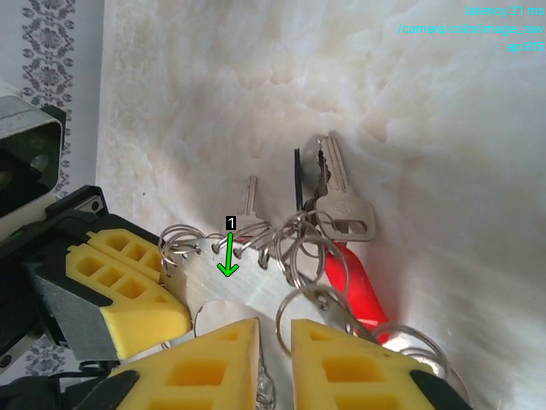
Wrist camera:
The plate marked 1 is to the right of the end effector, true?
No.
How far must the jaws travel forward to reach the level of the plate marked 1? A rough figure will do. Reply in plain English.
Along the tool axis, the plate marked 1 sits beyond the tool tip by 37 millimeters.
